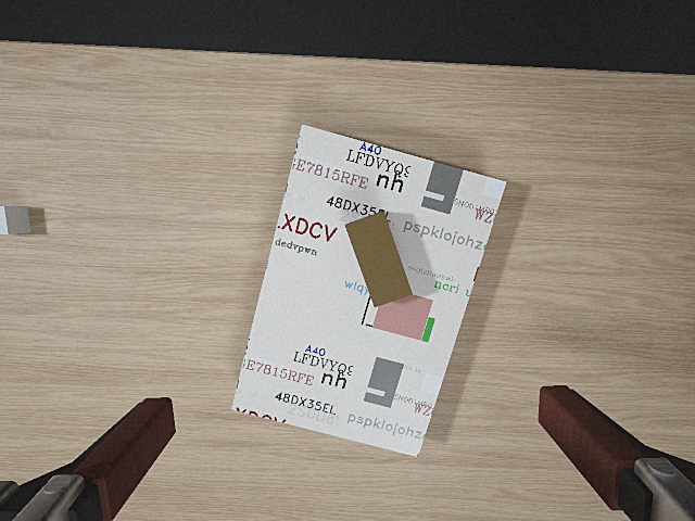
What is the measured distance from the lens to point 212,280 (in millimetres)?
317

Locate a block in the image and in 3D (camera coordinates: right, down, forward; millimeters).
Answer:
(378,258), at (21, -1, 259)

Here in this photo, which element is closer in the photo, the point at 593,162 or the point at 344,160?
the point at 344,160

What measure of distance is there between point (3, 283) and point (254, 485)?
0.893 feet

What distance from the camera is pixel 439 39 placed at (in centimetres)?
101.9

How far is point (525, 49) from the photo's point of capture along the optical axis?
102.2cm

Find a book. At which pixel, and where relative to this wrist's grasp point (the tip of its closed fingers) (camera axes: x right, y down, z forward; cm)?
(327, 305), offset (-1.8, -1.1, 17.4)

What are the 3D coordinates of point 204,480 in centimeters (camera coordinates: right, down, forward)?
(-12.7, 19.5, 34.1)

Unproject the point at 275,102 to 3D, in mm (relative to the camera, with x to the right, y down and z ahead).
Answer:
(-56, -123, 299)

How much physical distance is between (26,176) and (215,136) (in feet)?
0.51

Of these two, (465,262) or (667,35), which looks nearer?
(465,262)

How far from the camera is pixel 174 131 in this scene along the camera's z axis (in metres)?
0.30

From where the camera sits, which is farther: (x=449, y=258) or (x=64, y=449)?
(x=64, y=449)

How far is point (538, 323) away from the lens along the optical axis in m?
0.32

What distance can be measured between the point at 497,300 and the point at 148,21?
1.16 meters

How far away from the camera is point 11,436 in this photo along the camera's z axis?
13.20 inches

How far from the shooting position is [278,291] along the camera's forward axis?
287mm

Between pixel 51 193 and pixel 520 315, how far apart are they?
0.40m

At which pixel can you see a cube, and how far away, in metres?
[14, 219], 0.297 metres

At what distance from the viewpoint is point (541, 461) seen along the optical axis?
338 mm
